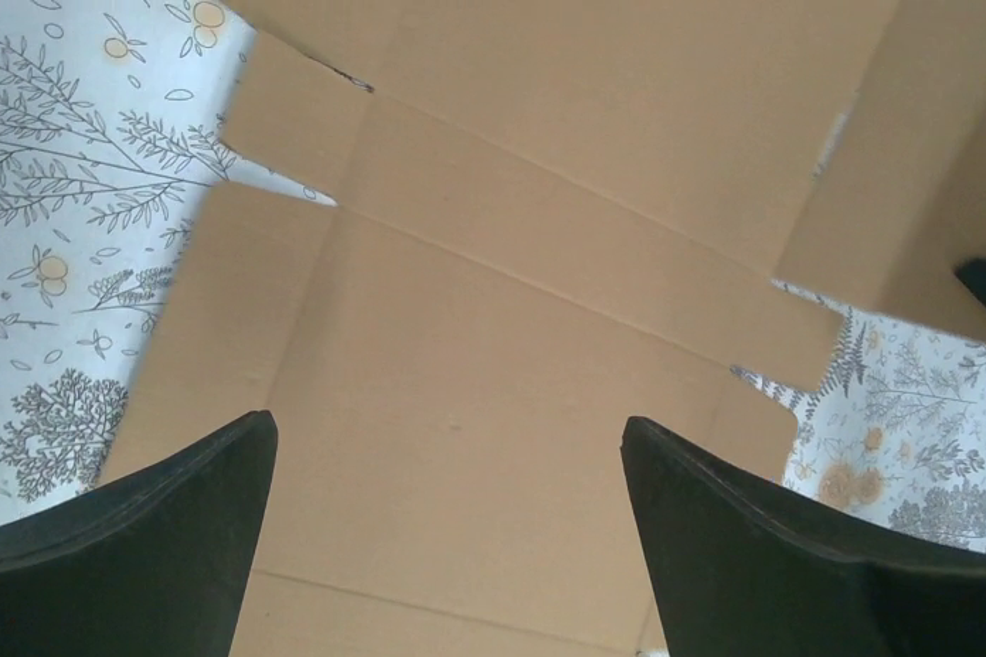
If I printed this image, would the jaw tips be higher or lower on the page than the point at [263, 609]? The jaw tips are higher in the image.
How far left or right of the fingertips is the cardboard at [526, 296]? For the cardboard at [526, 296]: 38mm to the right.
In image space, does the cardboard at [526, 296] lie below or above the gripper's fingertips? The cardboard at [526, 296] appears above the gripper's fingertips in the image.
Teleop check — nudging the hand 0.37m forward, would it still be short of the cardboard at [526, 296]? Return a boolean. False
